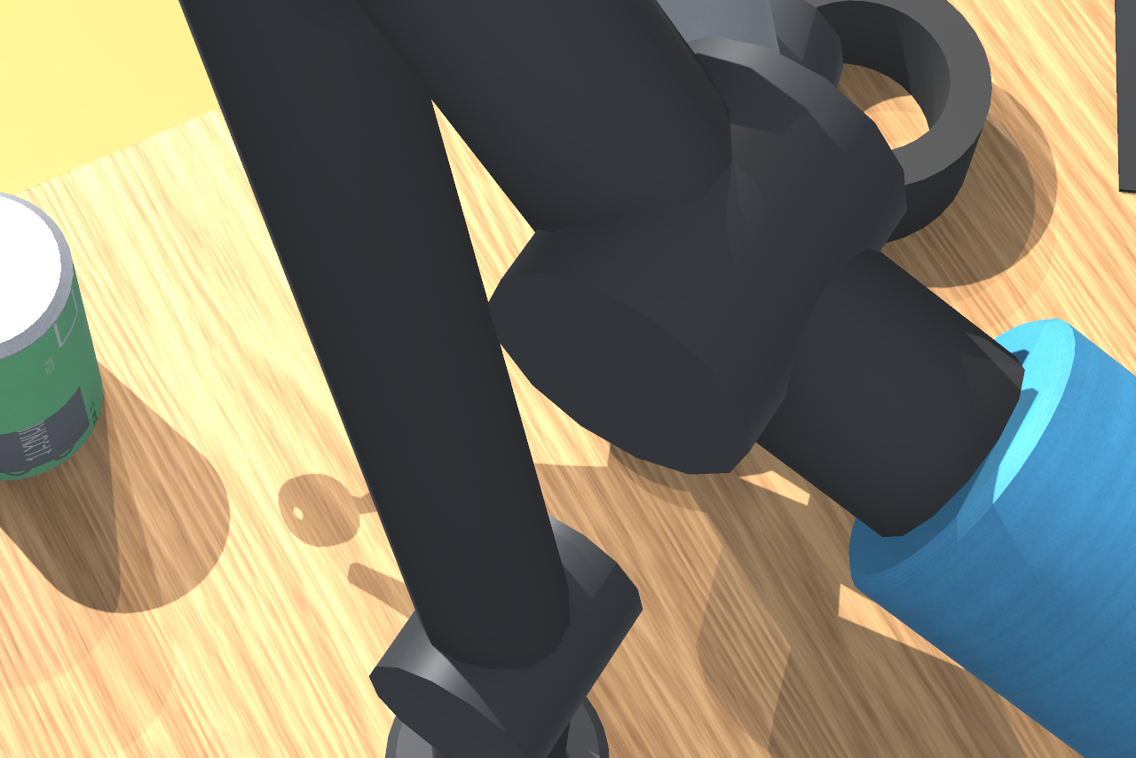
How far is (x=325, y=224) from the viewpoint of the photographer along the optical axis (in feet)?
2.079

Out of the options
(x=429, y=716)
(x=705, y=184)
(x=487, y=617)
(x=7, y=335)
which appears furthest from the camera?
(x=7, y=335)

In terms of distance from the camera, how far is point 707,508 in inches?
41.69

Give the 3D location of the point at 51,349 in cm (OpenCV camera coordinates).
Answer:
(-19.2, -1.1, 97.3)

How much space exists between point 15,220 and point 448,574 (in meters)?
0.287

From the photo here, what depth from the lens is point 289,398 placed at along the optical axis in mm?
1072

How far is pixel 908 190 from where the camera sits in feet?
3.549

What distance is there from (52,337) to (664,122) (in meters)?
0.493

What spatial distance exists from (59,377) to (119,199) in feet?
0.453

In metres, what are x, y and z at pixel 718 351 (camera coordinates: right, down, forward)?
(0.030, -0.006, 0.521)

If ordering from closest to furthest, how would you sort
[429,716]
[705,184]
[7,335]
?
[705,184]
[429,716]
[7,335]

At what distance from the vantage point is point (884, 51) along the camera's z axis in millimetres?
1144

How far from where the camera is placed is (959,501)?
54.6 centimetres

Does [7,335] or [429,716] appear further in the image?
[7,335]

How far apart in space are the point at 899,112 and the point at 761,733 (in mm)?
296

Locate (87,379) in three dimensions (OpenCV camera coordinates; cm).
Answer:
(-18.8, 0.0, 102.6)

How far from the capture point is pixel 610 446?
1069 millimetres

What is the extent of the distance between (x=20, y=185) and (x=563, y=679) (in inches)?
41.57

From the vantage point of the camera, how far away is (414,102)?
2.037 ft

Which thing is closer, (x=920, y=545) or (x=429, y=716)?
(x=920, y=545)

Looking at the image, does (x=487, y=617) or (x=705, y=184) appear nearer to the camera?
(x=705, y=184)

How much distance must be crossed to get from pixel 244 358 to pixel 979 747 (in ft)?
1.103

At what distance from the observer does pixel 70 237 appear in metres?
1.101
